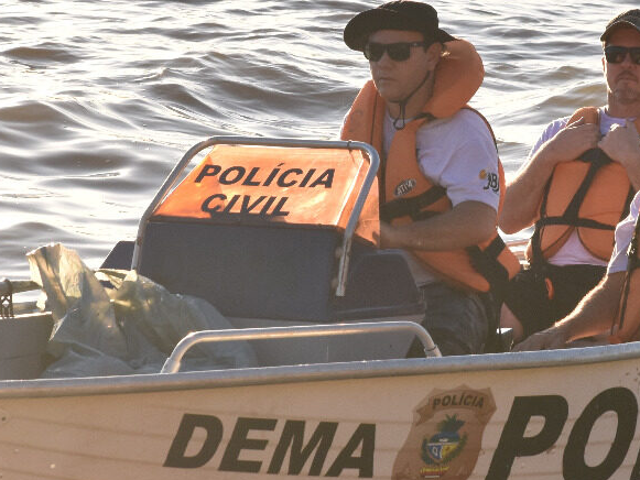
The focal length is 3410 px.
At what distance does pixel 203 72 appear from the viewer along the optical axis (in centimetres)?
2474

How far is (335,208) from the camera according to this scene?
10971mm

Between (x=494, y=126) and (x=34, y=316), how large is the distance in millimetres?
13546

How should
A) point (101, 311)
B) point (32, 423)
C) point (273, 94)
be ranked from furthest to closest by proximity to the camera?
point (273, 94) → point (101, 311) → point (32, 423)

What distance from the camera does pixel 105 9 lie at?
27574mm

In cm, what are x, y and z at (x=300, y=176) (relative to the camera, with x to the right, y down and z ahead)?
(-7, -21, 1123)

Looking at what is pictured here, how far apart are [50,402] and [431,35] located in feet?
10.4

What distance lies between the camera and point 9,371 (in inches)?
422

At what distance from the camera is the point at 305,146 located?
451 inches

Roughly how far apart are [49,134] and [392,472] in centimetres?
1217

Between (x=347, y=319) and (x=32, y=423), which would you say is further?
(x=347, y=319)

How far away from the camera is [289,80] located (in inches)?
986

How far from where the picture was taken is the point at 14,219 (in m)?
18.2

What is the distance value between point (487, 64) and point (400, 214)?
1504cm

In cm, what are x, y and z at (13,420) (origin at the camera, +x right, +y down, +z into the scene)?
(-78, 46, 867)

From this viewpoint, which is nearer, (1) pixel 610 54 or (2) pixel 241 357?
(2) pixel 241 357

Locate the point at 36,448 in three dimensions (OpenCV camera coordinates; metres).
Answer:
(-0.73, 0.54, 8.78)

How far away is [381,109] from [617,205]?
47.8 inches

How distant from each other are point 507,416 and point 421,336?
331 millimetres

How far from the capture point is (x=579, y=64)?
27.0 m

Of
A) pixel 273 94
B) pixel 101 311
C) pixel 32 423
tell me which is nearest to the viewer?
pixel 32 423

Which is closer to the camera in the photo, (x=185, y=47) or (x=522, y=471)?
(x=522, y=471)

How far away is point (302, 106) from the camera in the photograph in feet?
79.5
